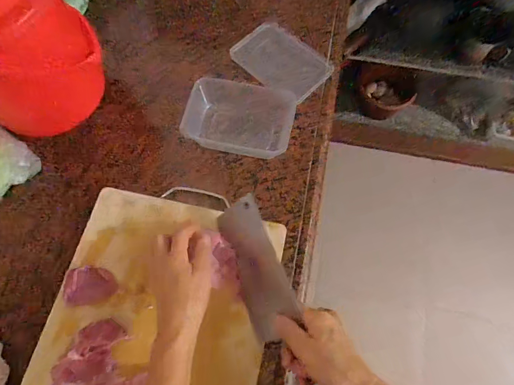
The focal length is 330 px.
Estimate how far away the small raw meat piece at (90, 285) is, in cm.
43.0
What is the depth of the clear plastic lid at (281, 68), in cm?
56.0
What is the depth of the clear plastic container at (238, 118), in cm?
51.4
